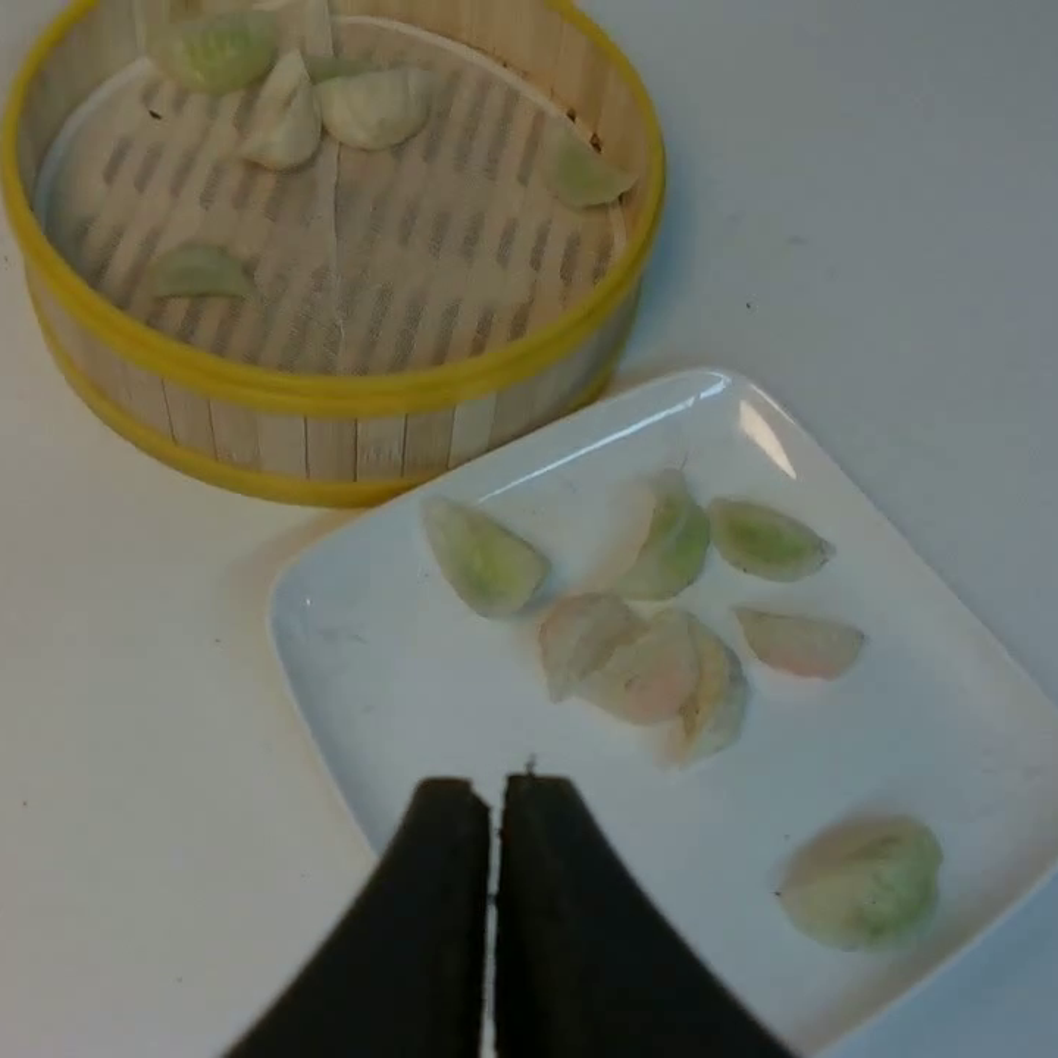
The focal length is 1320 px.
<question>If the glossy white square plate at x=930, y=739 were pushed to the right in the image, would it end up nearer the photo's centre?</question>
<answer>no</answer>
<question>If this photo were flipped left-to-right, on which side would the glossy white square plate at x=930, y=739 appear, right or left?</question>
<answer>left</answer>
